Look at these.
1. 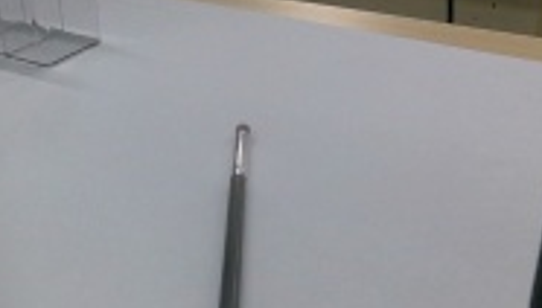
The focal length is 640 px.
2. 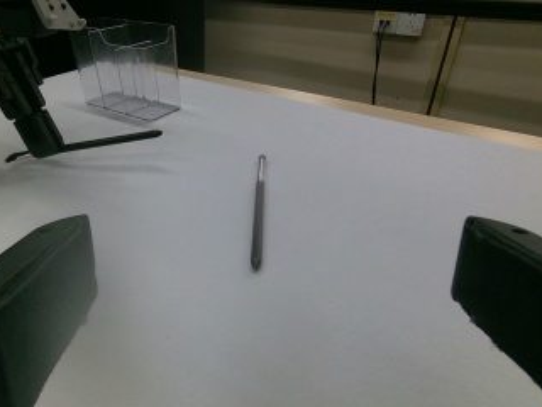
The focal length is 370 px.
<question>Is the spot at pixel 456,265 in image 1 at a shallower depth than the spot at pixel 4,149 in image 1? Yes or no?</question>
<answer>yes</answer>
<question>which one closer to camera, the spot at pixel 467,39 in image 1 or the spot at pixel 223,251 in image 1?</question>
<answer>the spot at pixel 223,251 in image 1</answer>
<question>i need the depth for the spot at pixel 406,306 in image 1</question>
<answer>roughly 23.6 centimetres</answer>
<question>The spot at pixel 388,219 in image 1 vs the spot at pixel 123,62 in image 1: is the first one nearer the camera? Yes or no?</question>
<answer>yes</answer>
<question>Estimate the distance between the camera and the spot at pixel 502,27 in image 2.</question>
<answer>roughly 128.6 centimetres</answer>
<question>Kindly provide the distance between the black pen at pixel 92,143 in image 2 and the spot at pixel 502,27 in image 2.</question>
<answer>roughly 142.9 centimetres</answer>
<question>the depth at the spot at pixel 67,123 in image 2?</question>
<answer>roughly 42.9 centimetres</answer>
